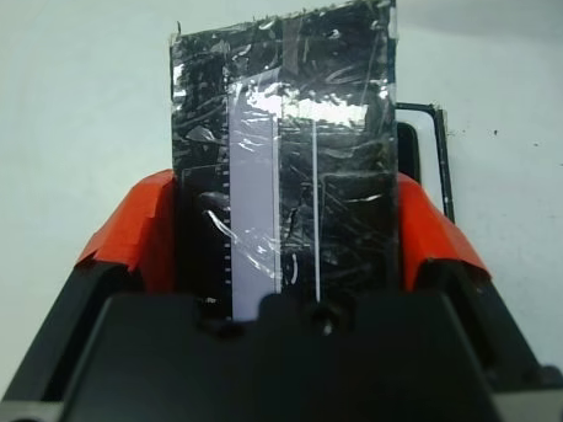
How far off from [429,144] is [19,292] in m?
0.19

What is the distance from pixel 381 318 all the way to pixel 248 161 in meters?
0.06

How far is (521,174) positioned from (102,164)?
0.640 ft

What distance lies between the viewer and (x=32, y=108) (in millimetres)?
197

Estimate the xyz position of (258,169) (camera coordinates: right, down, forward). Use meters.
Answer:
(-0.007, -0.012, 0.105)

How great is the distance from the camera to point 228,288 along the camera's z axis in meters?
0.10

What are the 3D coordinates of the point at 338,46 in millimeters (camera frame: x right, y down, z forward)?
(16, -45, 101)

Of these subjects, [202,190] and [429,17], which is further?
[429,17]

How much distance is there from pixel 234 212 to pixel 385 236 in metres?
0.04

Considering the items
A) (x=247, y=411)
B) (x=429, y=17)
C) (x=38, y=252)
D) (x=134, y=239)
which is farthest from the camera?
(x=429, y=17)

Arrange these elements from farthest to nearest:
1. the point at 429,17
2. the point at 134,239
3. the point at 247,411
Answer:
1. the point at 429,17
2. the point at 134,239
3. the point at 247,411

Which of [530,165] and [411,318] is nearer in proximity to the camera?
[411,318]

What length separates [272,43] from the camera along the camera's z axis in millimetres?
107

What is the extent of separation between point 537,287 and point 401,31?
0.15m

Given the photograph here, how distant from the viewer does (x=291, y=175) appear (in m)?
0.10

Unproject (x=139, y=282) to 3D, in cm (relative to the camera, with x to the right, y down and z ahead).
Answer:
(-3.3, 1.6, 8.5)

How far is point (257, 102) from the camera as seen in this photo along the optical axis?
0.11m

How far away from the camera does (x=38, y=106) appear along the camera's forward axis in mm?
198

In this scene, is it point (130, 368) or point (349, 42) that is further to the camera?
point (349, 42)

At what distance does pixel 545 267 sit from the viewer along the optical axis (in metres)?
0.15

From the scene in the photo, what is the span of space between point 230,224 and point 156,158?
0.297ft

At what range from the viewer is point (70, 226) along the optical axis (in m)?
0.16

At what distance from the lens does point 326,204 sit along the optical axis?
0.328ft
